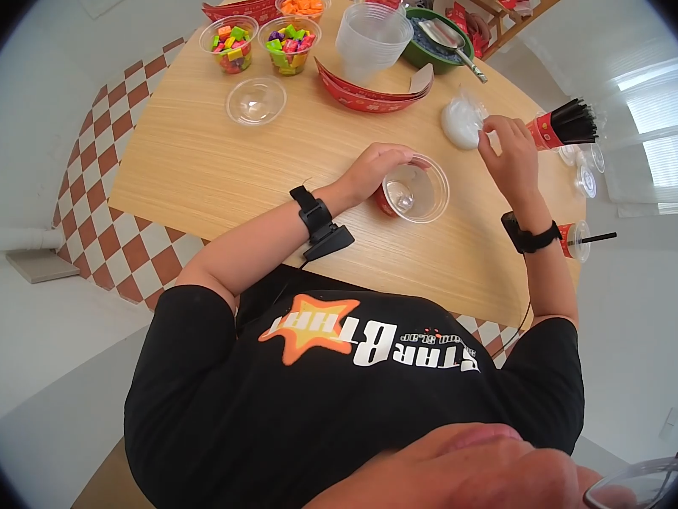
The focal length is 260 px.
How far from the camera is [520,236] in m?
0.325

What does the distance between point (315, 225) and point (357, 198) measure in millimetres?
66

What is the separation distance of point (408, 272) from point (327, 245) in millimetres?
154

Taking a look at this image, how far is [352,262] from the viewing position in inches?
15.91

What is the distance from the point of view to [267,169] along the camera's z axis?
0.375 meters

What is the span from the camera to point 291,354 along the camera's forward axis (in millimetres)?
211

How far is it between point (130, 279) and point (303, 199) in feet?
4.001

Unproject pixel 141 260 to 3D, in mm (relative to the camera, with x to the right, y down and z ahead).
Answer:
(-947, 21, 989)

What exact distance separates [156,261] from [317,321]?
1.126 m

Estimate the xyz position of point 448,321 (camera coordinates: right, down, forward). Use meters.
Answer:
(0.132, 0.080, 0.287)

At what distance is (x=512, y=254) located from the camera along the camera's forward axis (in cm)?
46.4

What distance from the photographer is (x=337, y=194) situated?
0.330 meters

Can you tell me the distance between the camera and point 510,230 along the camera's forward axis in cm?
35.9

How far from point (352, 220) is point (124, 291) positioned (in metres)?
1.301

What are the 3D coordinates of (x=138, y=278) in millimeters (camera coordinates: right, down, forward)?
(-977, 110, 993)

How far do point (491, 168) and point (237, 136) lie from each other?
381mm

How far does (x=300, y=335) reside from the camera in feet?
0.749

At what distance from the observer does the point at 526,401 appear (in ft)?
0.570

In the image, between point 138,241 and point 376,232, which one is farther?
point 138,241
